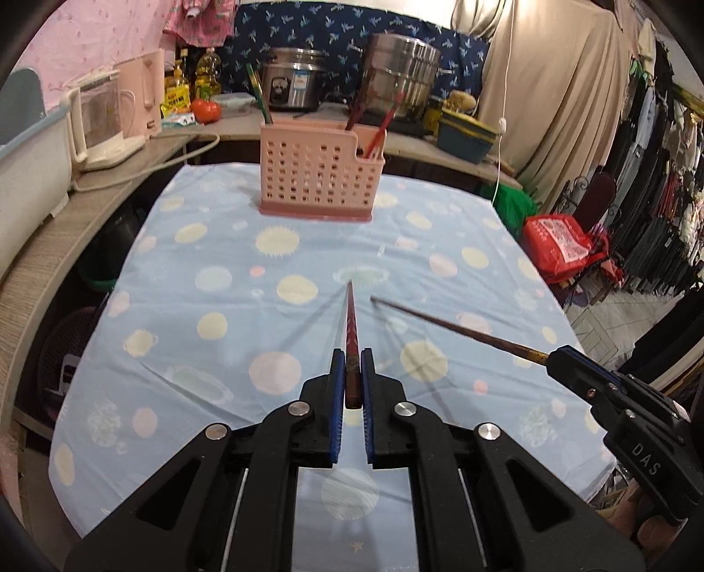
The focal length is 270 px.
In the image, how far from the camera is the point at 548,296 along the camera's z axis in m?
0.397

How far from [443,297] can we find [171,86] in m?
1.043

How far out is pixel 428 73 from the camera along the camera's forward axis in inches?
27.34

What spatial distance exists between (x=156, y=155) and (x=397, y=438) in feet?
2.038

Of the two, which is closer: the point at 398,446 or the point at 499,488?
the point at 499,488

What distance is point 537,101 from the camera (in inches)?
32.73

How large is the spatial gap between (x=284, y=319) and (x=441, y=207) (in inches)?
16.38

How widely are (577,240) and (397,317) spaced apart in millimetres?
1224

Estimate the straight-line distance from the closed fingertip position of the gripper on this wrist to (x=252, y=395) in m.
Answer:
0.139

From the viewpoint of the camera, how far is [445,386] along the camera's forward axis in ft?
0.838

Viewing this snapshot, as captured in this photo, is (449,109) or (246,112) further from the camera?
(449,109)

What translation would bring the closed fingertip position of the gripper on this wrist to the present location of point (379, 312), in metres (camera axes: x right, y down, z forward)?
(0.031, -0.004, 0.179)

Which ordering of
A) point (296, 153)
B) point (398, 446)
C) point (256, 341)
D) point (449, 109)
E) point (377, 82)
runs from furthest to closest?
1. point (449, 109)
2. point (377, 82)
3. point (296, 153)
4. point (256, 341)
5. point (398, 446)

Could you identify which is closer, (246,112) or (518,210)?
(246,112)

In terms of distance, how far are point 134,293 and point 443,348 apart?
380 mm

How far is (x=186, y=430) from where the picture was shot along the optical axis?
0.177 meters

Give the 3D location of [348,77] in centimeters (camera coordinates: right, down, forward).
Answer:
(-1.7, -96.8, 99.0)

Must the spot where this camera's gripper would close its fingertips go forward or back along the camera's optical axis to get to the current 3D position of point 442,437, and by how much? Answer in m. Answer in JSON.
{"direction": "back", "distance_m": 0.067}

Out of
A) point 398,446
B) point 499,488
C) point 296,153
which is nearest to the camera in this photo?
point 499,488

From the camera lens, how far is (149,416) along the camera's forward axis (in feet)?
0.567

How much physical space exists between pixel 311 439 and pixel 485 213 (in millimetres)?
643

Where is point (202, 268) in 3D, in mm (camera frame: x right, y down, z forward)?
(-192, -22, 308)

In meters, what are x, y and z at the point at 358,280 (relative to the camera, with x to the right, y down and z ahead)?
(0.008, -0.007, 0.340)

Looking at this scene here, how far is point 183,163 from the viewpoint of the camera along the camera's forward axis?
0.625 metres

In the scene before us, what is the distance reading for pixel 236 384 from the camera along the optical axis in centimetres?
22.0

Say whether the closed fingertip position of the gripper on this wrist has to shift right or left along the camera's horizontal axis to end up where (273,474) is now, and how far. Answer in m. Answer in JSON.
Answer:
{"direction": "left", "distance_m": 0.018}

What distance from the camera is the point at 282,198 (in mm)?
397
